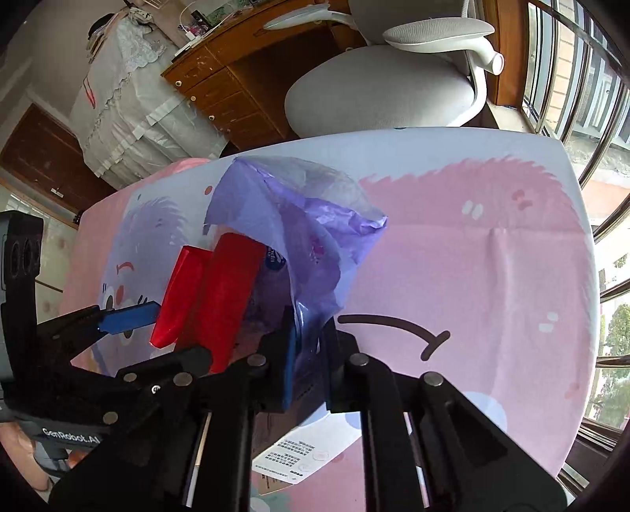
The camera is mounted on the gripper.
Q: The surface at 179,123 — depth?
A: 133.2 cm
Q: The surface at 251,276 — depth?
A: 15.7 cm
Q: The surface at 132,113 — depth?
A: 116.7 cm
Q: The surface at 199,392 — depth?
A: 6.2 cm
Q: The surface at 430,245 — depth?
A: 15.0 cm
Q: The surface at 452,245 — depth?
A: 14.3 cm
